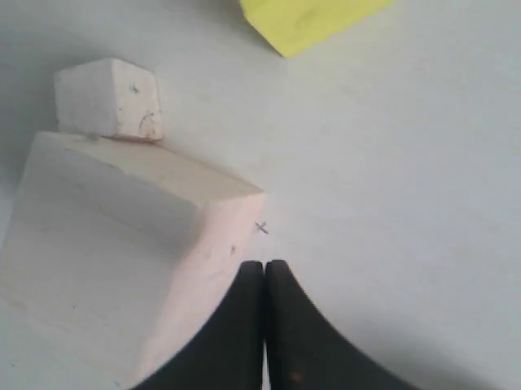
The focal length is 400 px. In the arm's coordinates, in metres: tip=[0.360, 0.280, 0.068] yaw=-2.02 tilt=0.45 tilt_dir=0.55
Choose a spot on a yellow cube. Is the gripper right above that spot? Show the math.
Yellow cube: at (291, 24)
Where the gripper would land: (325, 228)
Offset right in the picture ≈ -0.011 m
Offset up in the picture ≈ 0.091 m
Picture right, in the arm's axes = (cos(yaw), sin(yaw)) = (cos(-2.02), sin(-2.02)) = (-0.434, -0.901)
Picture up, in the arm's axes = (-sin(yaw), cos(yaw)) = (0.901, -0.434)
Move = offset right × picture right + offset up × picture up = -0.011 × (-0.434, -0.901) + 0.091 × (0.901, -0.434) = (0.087, -0.030) m
Goal = tip + move = (0.360, 0.280) + (0.087, -0.030) = (0.447, 0.250) m
Distance to move = √(0.087² + (-0.030)²) = 0.092 m
Lined up (within 0.02 m)? 0.092 ≥ 0.02, so no
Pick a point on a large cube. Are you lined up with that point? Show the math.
Large cube: at (127, 237)
Where the gripper would land: (325, 228)
Offset right in the picture ≈ -0.055 m
Offset up in the picture ≈ 0.009 m (as if seen from straight overhead; perspective puts the point's pixel below the landing spot)
Picture right, in the arm's axes = (cos(yaw), sin(yaw)) = (cos(-2.02), sin(-2.02)) = (-0.434, -0.901)
Picture up, in the arm's axes = (-sin(yaw), cos(yaw)) = (0.901, -0.434)
Move = offset right × picture right + offset up × picture up = -0.055 × (-0.434, -0.901) + 0.009 × (0.901, -0.434) = (0.032, 0.046) m
Goal = tip + move = (0.360, 0.280) + (0.032, 0.046) = (0.392, 0.326) m
Distance to move = √(0.032² + 0.046²) = 0.056 m
Lined up (within 0.02 m)? 0.056 ≥ 0.02, so no
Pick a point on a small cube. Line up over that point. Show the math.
Small cube: at (106, 97)
Where the gripper would land: (325, 228)
Offset right in the picture ≈ -0.099 m
Offset up in the picture ≈ 0.062 m
Picture right, in the arm's axes = (cos(yaw), sin(yaw)) = (cos(-2.02), sin(-2.02)) = (-0.434, -0.901)
Picture up, in the arm's axes = (-sin(yaw), cos(yaw)) = (0.901, -0.434)
Move = offset right × picture right + offset up × picture up = -0.099 × (-0.434, -0.901) + 0.062 × (0.901, -0.434) = (0.099, 0.062) m
Goal = tip + move = (0.360, 0.280) + (0.099, 0.062) = (0.459, 0.342) m
Distance to move = √(0.099² + 0.062²) = 0.117 m
Lined up already (within 0.02 m)? 0.117 ≥ 0.02, so no
